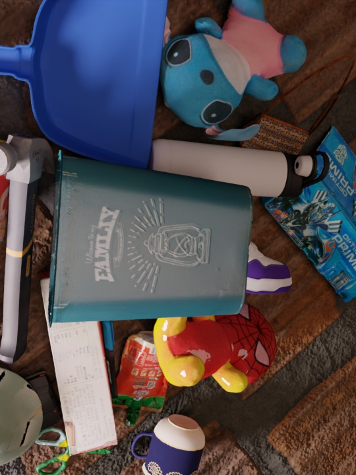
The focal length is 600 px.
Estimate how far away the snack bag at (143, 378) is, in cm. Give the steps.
Opposite edges: (146, 330), (132, 426)
Real size parallel to the image plane ~ 14.6 cm
Size in pixels = sqrt((146 - 132)**2 + (426 - 330)**2) = 97 px
Distance from the camera = focal length * real size / size in pixels = 600 * 14.6 / 97 = 90.3 cm
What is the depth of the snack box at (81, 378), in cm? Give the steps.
Opposite edges: (72, 322), (94, 450)
Real size parallel to the image plane ~ 18.6 cm
Size in pixels = sqrt((94 - 72)**2 + (450 - 322)**2) = 130 px
Distance from the camera = focal length * real size / size in pixels = 600 * 18.6 / 130 = 85.8 cm
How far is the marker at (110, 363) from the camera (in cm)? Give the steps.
Opposite edges: (106, 321), (116, 396)
Real size parallel to the image plane ~ 11.3 cm
Size in pixels = sqrt((116 - 106)**2 + (396 - 321)**2) = 76 px
Distance from the camera = focal length * real size / size in pixels = 600 * 11.3 / 76 = 89.2 cm
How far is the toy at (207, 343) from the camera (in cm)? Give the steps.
Opposite edges: (155, 346), (276, 346)
Real size parallel to the image plane ~ 17.9 cm
Size in pixels = 276 - 155 = 121 px
Distance from the camera = focal length * real size / size in pixels = 600 * 17.9 / 121 = 88.8 cm
